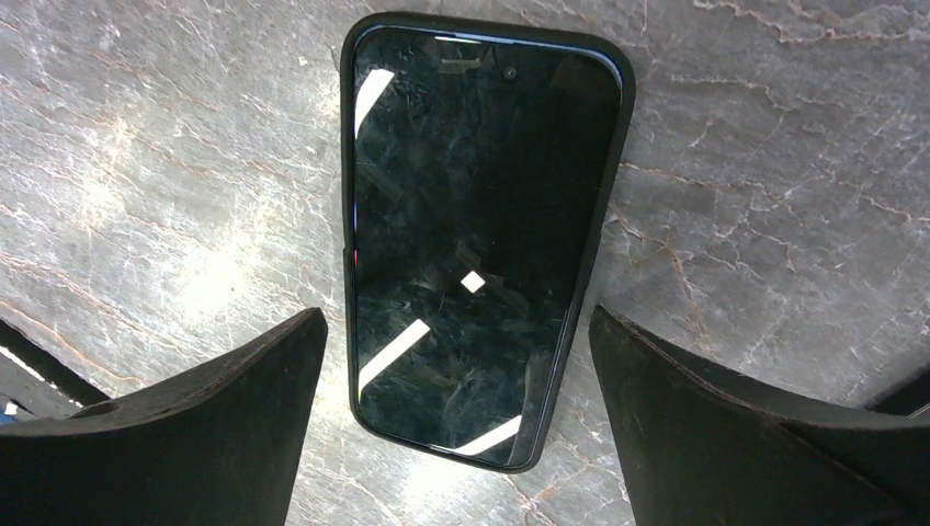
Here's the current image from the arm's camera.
(1) How distant is the phone case at (443, 24) from the gripper fingertips (cm)? Just the number.
Solution: 8.4
